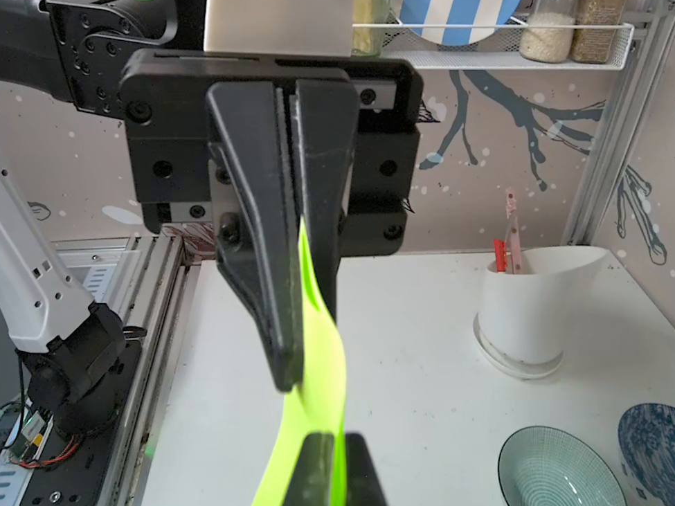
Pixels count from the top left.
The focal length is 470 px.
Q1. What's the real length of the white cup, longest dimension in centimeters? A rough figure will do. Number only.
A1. 16

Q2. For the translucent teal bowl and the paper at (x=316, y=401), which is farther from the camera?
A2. translucent teal bowl

